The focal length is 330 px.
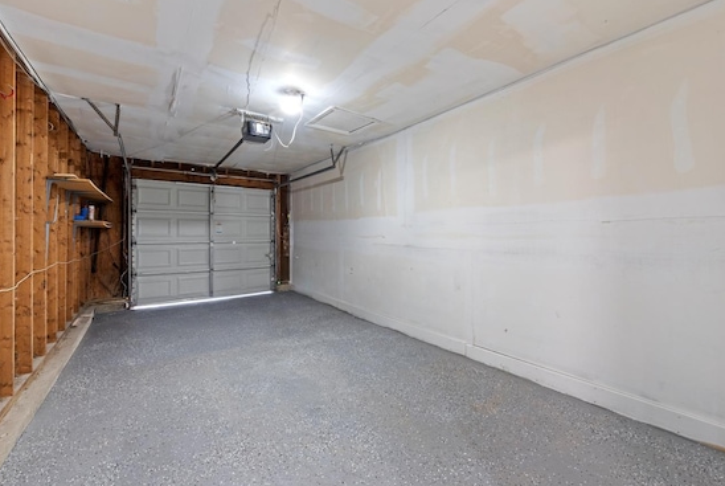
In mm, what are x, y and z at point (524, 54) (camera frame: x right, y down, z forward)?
(1170, -1357, 2425)

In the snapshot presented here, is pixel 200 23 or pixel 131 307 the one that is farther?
pixel 131 307

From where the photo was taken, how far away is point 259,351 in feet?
11.0

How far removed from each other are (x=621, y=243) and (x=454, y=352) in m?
1.78

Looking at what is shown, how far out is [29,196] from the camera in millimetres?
2505

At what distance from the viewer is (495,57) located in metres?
2.45

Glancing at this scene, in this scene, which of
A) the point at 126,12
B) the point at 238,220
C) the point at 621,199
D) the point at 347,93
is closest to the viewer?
the point at 126,12

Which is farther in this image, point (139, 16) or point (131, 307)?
point (131, 307)

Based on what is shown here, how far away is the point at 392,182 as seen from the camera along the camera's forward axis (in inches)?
167

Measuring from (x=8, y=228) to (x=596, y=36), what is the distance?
13.5 feet

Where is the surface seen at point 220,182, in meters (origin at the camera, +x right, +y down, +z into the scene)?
(-2.78, -1.17, 6.33)

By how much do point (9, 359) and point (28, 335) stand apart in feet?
1.47

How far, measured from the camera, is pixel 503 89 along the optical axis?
9.66 ft

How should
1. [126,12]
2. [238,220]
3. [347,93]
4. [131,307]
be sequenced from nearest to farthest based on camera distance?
1. [126,12]
2. [347,93]
3. [131,307]
4. [238,220]

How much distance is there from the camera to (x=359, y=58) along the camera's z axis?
2422 millimetres

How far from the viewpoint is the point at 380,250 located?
4513 millimetres

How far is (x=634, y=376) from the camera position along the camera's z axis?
218cm

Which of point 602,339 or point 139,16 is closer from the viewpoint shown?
point 139,16

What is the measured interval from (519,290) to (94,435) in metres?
3.19

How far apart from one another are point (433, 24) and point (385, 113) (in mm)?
1467

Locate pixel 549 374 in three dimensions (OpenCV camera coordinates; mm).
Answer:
(1491, 1052, 2616)

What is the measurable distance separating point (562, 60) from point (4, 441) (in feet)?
14.2

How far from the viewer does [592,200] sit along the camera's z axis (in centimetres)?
241
